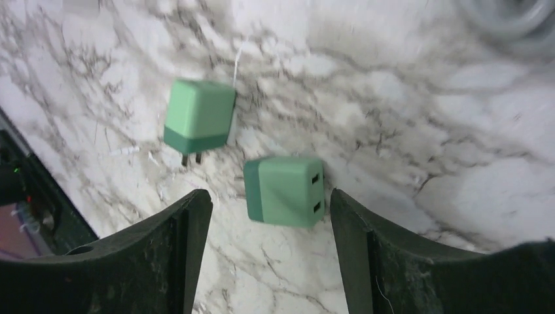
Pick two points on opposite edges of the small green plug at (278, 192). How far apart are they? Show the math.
True size ≈ 4.9 cm
Edge pixels: (245, 192), (323, 192)
Size in pixels = 323 - 245 = 78 px
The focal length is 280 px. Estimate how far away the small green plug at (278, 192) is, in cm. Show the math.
Distance from the camera = focal length * true size / size in pixels = 280 * 4.9 / 78 = 17.6 cm
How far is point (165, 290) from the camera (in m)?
0.092
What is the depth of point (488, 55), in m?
0.128
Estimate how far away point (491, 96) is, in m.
0.130
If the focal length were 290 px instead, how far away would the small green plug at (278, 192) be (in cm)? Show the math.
Distance from the camera = focal length * true size / size in pixels = 290 * 4.9 / 78 = 18.2 cm
